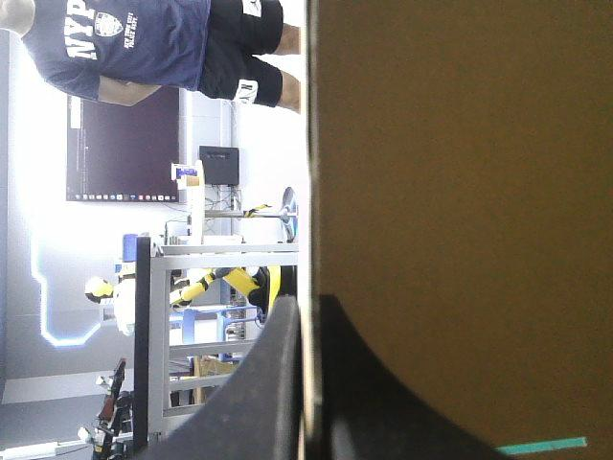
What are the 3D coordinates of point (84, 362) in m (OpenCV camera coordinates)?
(-2.594, 1.866, 5.701)

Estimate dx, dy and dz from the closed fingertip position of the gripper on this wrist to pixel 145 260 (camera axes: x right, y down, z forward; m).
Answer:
(-0.525, 0.148, 1.462)

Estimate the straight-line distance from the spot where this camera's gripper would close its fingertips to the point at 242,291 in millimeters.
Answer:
3435

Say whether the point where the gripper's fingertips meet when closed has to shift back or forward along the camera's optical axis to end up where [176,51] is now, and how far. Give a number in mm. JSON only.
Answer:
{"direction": "forward", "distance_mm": 1651}

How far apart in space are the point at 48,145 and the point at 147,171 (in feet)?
3.598

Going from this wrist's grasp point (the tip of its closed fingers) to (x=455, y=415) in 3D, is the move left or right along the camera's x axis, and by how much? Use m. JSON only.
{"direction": "right", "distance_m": 0.044}

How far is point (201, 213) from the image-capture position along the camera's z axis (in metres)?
3.319

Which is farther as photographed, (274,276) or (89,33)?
(274,276)

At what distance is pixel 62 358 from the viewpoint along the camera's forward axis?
5626 millimetres

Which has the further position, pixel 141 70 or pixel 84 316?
pixel 84 316

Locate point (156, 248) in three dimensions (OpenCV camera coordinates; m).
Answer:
(-0.517, 0.150, 1.683)

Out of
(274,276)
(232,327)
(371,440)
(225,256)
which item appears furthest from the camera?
(232,327)

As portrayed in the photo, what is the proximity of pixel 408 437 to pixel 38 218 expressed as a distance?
6.172 meters

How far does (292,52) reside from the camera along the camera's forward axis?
2.054 meters

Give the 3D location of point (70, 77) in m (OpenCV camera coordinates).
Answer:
(-0.866, -0.483, 1.786)

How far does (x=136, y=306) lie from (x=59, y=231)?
4548mm

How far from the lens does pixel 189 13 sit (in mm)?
1762

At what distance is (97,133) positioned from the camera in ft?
18.222

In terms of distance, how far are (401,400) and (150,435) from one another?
1791 mm

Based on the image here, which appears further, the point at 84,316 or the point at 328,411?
the point at 84,316

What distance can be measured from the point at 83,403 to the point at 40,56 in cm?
486.8

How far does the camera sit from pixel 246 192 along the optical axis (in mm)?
5518

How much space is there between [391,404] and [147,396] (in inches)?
68.01

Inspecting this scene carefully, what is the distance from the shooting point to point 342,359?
8.5cm

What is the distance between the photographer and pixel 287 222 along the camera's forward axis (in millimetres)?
3655

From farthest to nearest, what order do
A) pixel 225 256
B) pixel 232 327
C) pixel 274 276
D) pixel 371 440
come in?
pixel 232 327, pixel 274 276, pixel 225 256, pixel 371 440

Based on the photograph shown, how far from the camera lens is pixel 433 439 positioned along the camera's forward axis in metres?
0.061
